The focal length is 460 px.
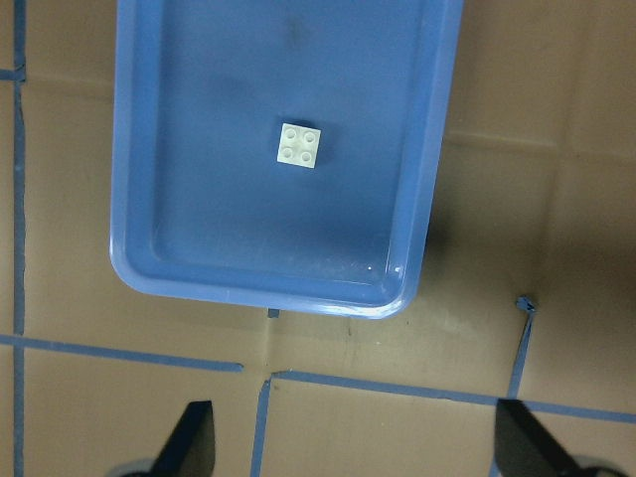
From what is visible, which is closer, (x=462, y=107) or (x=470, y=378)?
(x=462, y=107)

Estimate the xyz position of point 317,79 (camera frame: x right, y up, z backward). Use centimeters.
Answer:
(-0.4, 14.1, -40.8)

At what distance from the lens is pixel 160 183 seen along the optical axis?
413 mm

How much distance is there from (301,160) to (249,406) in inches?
10.10

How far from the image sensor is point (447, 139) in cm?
41.7

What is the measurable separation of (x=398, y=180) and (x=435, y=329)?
0.152 m

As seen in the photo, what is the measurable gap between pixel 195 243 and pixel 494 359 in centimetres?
31.3

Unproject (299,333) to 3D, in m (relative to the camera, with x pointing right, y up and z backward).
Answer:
(-0.023, -0.095, -0.456)

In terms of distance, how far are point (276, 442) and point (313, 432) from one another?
0.132 feet

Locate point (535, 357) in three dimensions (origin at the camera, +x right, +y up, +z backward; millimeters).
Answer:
(211, -119, -456)

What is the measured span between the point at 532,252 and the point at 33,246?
1.571 ft

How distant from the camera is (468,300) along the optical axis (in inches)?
17.57

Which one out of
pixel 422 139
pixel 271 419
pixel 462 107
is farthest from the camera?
pixel 271 419

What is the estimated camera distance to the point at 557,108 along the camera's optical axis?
41.0cm

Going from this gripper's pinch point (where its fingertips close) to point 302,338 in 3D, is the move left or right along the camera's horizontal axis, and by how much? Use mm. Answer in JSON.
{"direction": "left", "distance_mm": 31}

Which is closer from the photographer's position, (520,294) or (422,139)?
(422,139)

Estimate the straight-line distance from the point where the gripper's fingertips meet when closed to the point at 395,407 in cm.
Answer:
33.5

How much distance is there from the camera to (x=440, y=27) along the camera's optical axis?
39.0cm

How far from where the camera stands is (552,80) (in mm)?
405

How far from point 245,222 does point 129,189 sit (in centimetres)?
10.5

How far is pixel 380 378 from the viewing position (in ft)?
1.520

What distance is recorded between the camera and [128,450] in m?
0.483

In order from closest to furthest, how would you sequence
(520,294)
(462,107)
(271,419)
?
(462,107)
(520,294)
(271,419)

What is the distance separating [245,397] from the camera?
18.50 inches

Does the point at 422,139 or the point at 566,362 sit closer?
the point at 422,139

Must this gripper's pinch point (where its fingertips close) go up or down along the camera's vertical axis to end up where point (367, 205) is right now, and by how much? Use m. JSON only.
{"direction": "up", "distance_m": 0.089}

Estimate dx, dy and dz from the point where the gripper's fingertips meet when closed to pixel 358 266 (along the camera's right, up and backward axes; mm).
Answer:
(22, 31, -274)
